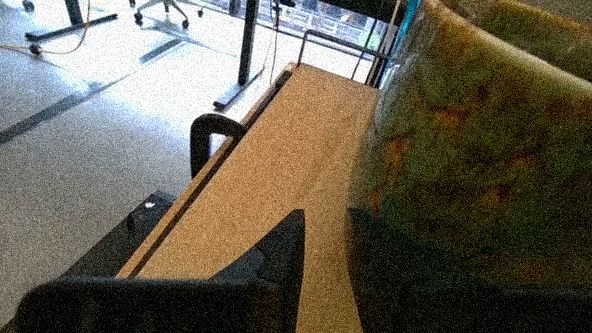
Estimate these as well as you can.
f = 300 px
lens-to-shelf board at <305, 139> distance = 0.2 m
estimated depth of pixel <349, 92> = 0.3 m
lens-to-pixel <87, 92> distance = 1.7 m
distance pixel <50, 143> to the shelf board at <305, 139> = 1.6 m
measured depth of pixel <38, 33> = 1.9 m
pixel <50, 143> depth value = 1.4 m
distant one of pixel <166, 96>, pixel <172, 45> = pixel <172, 45>
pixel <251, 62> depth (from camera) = 2.1 m
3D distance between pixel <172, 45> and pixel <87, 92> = 0.8 m
